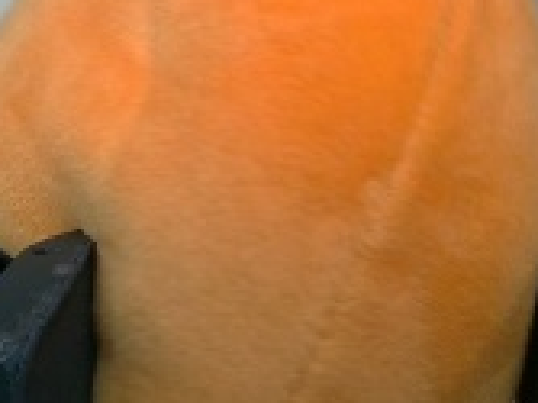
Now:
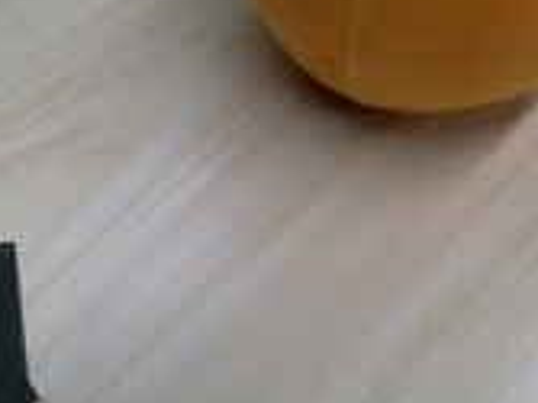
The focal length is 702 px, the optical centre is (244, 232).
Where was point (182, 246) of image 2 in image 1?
out of view
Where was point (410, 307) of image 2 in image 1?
out of view
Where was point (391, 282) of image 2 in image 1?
out of view
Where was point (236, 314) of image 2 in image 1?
out of view
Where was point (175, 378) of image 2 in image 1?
out of view
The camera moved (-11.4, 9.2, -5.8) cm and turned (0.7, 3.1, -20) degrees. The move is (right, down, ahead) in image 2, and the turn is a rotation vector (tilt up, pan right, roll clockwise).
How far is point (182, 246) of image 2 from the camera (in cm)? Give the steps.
Match in image 1: out of view, so can't triangulate
Estimated depth ≈ 18.3 cm
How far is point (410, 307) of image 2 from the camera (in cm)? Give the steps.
Match in image 1: out of view, so can't triangulate
Estimated depth ≈ 17.7 cm
